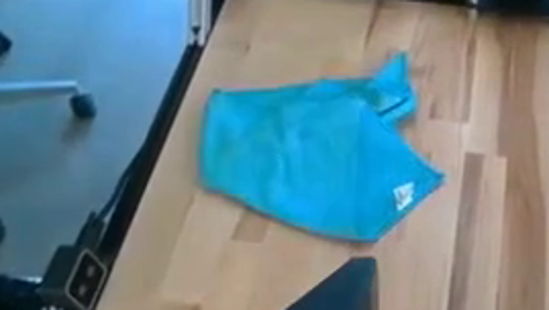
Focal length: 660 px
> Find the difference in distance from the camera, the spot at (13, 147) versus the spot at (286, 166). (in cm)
126.9 cm.
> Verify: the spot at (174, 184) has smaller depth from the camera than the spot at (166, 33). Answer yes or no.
Yes.
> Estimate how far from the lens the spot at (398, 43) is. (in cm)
78.9 cm.
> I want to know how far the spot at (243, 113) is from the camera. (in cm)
73.7 cm.
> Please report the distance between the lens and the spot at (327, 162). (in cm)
67.4 cm.
